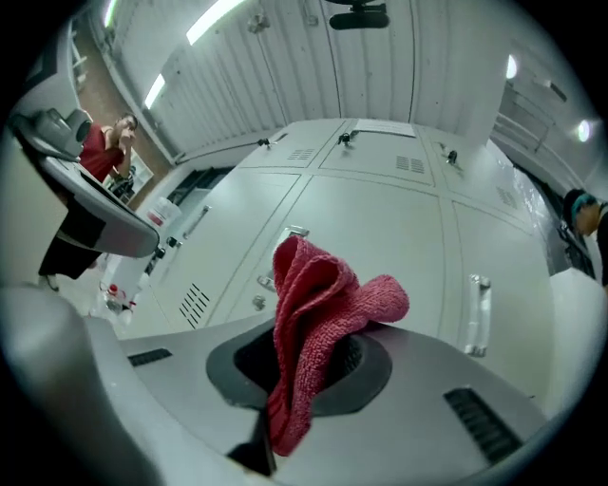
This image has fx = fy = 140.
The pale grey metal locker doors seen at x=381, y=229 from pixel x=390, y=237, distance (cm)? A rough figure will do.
It comes to 2 cm.
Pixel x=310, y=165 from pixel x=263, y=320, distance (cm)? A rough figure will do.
It comes to 34 cm.
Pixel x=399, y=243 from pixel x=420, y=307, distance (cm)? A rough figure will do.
It comes to 9 cm.
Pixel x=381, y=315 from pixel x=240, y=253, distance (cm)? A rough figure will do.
It comes to 23 cm.
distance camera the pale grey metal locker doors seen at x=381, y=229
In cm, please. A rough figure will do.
Maybe 20 cm.
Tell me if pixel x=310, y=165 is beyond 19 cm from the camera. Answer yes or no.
yes
